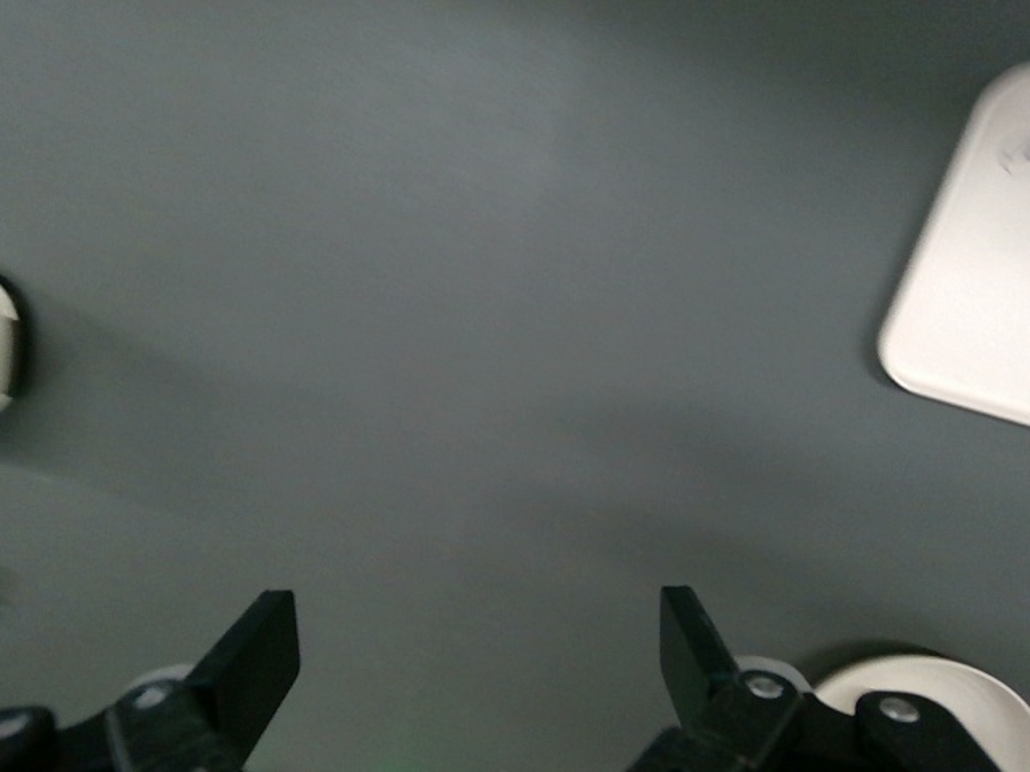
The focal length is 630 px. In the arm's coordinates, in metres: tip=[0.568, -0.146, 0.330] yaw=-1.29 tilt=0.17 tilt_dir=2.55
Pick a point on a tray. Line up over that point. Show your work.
Tray: at (966, 307)
Where the gripper would land: (563, 387)
Error right in the image ≈ 0.287 m
Error up in the image ≈ 0.060 m
Image right, in the arm's axes = (cos(yaw), sin(yaw)) = (cos(-1.29), sin(-1.29)) = (0.277, -0.961)
Image up, in the arm's axes = (-sin(yaw), cos(yaw)) = (0.961, 0.277)
Move = error right × image right + error up × image up = 0.287 × (0.277, -0.961) + 0.060 × (0.961, 0.277) = (0.137, -0.259) m
New position = tip + move = (0.568, -0.146) + (0.137, -0.259) = (0.705, -0.405) m
Distance to move = √(0.137² + (-0.259)²) = 0.293 m
Lined up already (within 0.02 m)? 0.293 ≥ 0.02, so no
